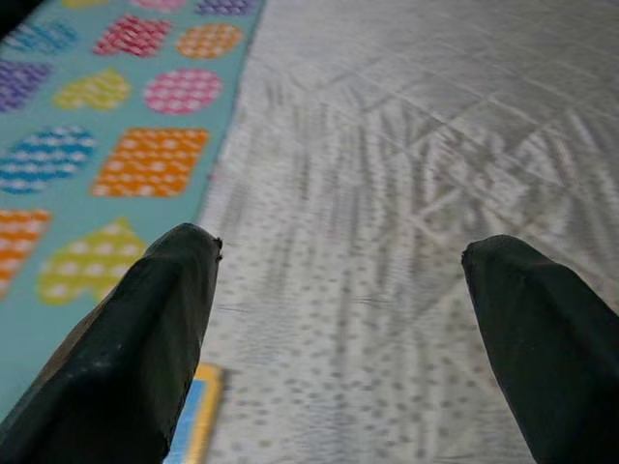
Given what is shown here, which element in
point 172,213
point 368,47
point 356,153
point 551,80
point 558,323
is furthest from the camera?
point 368,47

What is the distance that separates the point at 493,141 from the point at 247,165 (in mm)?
360

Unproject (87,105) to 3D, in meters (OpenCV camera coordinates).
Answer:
(-0.374, -0.213, 0.662)

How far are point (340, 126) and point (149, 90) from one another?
34.5 cm

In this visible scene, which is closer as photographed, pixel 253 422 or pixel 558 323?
pixel 558 323

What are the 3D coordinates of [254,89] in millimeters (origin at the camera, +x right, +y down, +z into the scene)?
(-94, -245, 677)

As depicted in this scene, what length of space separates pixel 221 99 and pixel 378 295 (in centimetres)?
43.5

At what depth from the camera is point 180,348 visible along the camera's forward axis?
0.244 feet

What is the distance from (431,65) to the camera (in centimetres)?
70.0

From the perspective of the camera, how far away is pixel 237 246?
479 mm

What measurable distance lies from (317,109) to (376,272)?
0.312 m

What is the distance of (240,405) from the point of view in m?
0.369

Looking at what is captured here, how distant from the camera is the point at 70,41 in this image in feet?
2.593

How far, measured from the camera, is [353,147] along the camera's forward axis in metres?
0.578

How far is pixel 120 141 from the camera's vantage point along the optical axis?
0.605 metres

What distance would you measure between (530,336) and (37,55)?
3.154 feet

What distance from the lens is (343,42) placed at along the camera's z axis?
0.762 metres

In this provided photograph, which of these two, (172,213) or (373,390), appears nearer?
(373,390)

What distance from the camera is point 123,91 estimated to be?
68.4 cm

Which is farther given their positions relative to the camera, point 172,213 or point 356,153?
point 356,153

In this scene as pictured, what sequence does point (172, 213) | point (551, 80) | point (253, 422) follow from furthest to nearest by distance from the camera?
point (551, 80), point (172, 213), point (253, 422)

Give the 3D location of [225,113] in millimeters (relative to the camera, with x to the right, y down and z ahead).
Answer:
(-135, -191, 638)

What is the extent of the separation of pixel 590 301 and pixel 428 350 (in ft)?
1.149
